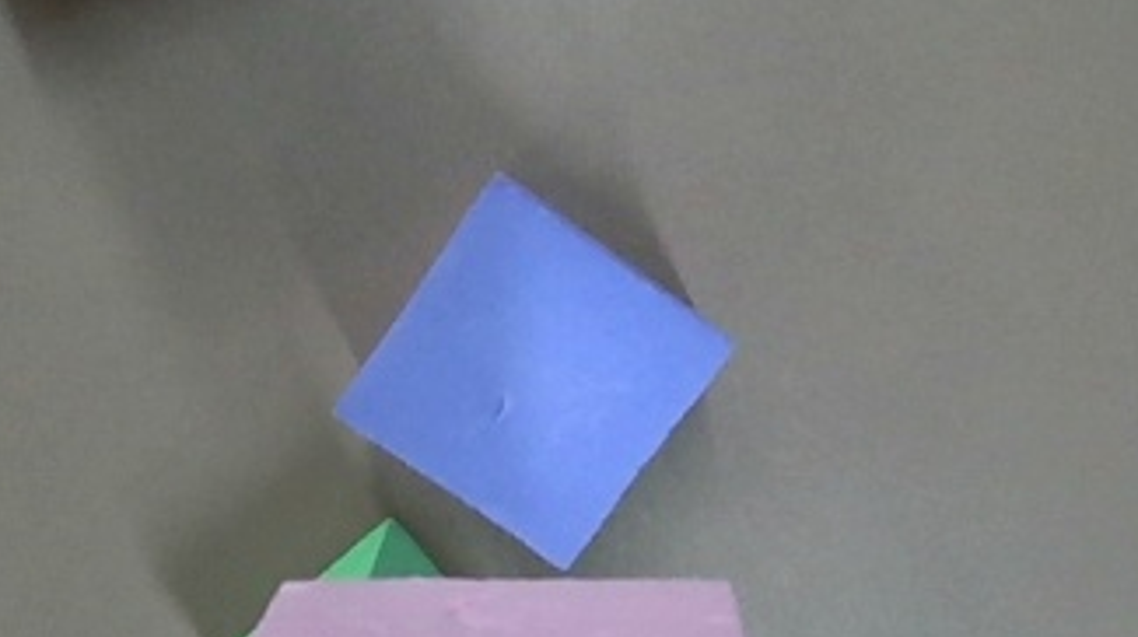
is the blue block @ x=533, y=376 over 4 cm wide
(Y/N) -> Y
How far away does the blue block @ x=533, y=376 sit from the point where this was shot? Measure in cm. No need to be exact. Digits only. -> 28
